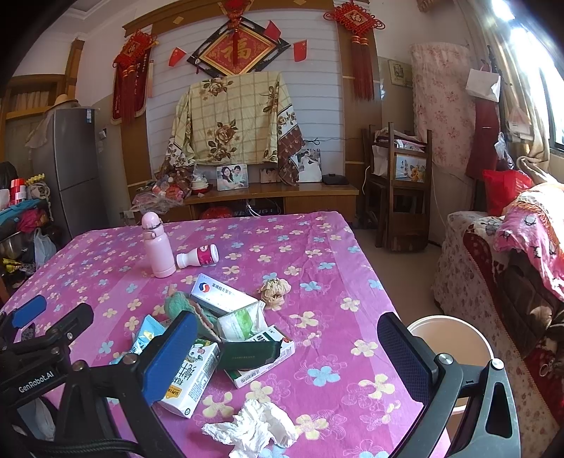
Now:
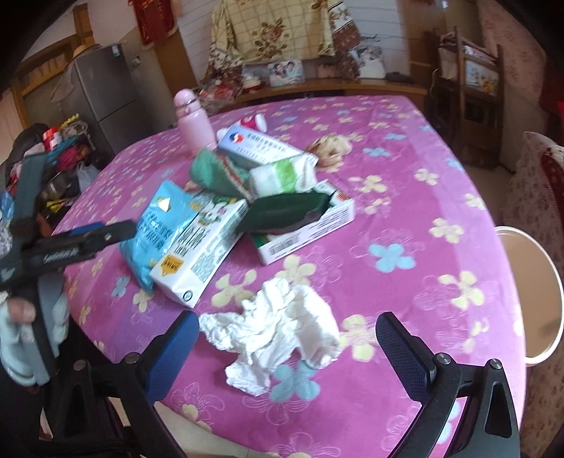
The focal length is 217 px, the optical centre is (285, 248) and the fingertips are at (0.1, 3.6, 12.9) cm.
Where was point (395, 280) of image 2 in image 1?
[327, 390]
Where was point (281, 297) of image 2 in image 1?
[255, 411]
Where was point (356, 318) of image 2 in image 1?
[305, 416]
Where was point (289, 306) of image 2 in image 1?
[261, 415]
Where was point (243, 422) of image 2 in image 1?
out of view
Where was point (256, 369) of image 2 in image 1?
[249, 453]
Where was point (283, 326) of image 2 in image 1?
[259, 427]
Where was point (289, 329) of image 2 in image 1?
[264, 428]
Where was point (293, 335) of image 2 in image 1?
[267, 431]
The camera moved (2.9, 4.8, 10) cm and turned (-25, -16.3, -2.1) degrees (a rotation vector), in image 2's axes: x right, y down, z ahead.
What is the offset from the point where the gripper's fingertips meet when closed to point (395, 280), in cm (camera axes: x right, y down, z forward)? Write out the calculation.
Match in image 1: (327, 390)
Lens distortion: too large to triangulate
Depth ≈ 16.1 cm
Right of the camera ≈ 9.1 cm
Down from the camera ≈ 2.7 cm
Offset = (right, down, depth) - fingertips = (9.1, 2.7, 16.1) - (0.1, 3.6, 12.9) = (9.0, -0.9, 3.2) cm
Between the fingers? no
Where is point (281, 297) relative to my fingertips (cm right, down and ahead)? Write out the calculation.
Match in image 1: (255, 411)
Lens distortion: too large to triangulate
Depth ≈ 14.1 cm
Right of the camera = (x - centre x) × depth / focal length = (281 - 285) × 14.1 / 217 = -0.3 cm
Down from the camera = (y - centre y) × depth / focal length = (297 - 248) × 14.1 / 217 = 3.2 cm
Offset = (right, down, depth) - fingertips = (-0.3, 3.2, 14.1) - (0.1, 3.6, 12.9) = (-0.4, -0.4, 1.2) cm
Between the fingers? maybe
